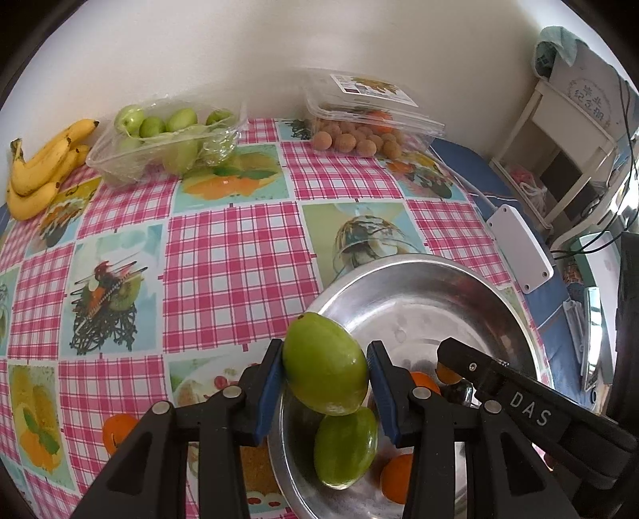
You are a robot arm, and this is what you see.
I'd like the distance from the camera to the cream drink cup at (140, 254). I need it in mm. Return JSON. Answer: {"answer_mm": null}
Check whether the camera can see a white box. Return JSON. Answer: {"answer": true}
